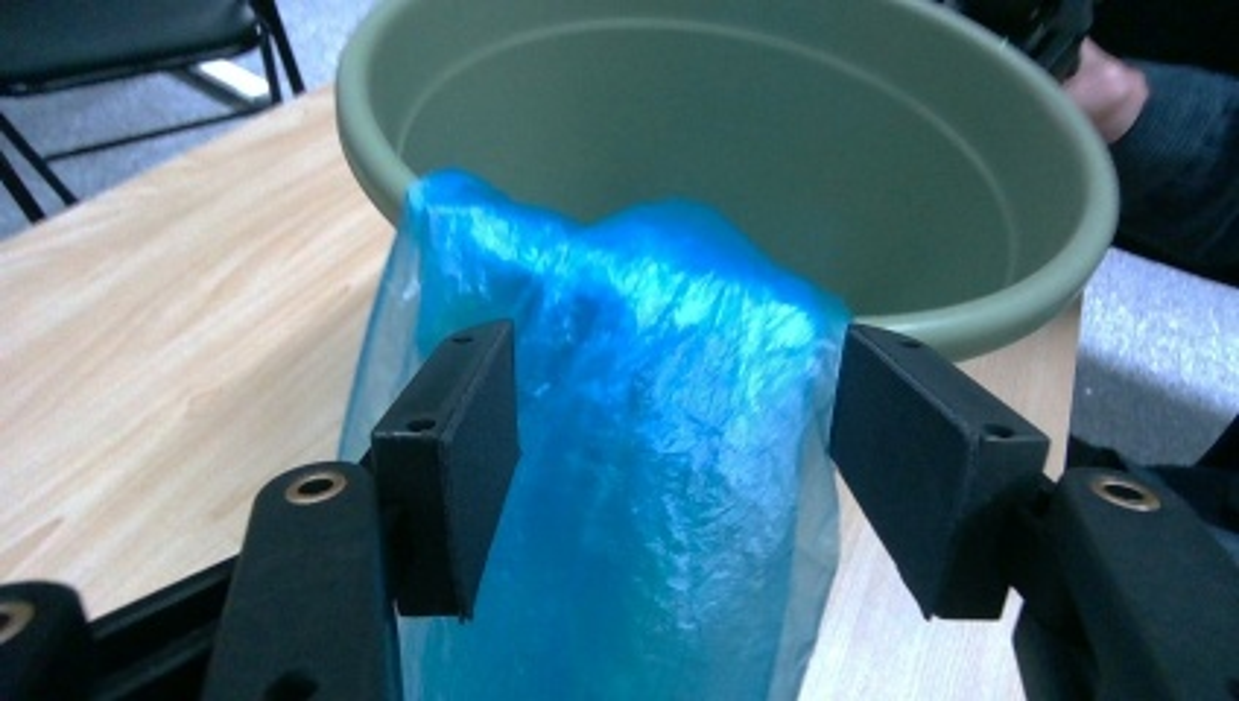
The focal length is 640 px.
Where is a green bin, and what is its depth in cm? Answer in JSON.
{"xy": [732, 132], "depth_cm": 28.1}
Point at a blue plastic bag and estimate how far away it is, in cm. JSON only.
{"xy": [629, 439], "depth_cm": 11.6}
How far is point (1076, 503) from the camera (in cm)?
6.2
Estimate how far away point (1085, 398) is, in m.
1.184
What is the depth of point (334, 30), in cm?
182.3
